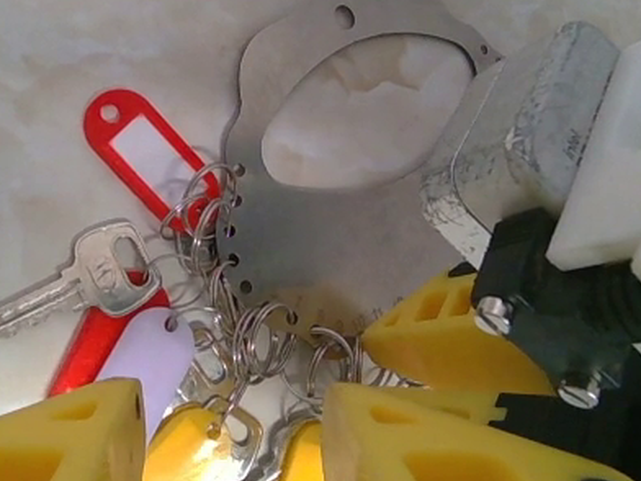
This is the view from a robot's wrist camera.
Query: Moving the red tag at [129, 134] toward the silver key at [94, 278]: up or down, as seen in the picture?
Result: down
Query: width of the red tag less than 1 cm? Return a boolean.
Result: false
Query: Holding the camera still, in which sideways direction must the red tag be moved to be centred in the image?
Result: right
